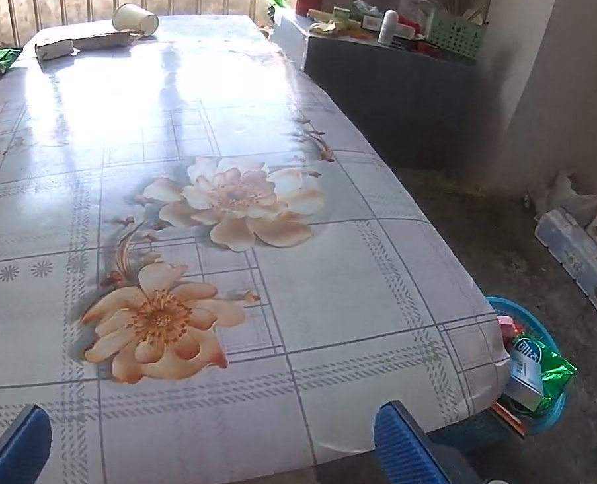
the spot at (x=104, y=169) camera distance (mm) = 304
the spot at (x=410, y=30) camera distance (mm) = 1064
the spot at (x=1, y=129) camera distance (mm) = 337
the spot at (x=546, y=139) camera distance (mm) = 1235
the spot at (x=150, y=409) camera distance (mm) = 175
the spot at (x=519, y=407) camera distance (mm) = 491
